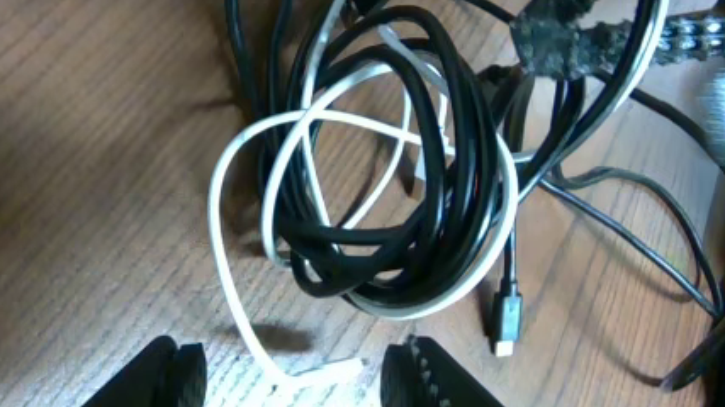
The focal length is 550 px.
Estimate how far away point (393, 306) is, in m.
0.14
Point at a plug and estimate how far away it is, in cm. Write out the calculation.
Position in the image: (508, 299)
Edges: (504, 355), (508, 286)
Span in the image = √((508 − 504)² + (355 − 286)²) = 69 px
Actual span ≈ 3.0 cm
Distance = focal length × actual span / span in the image = 550 × 3.0 / 69 = 23.9 cm
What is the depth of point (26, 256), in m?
0.15
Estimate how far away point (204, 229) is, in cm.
17.7
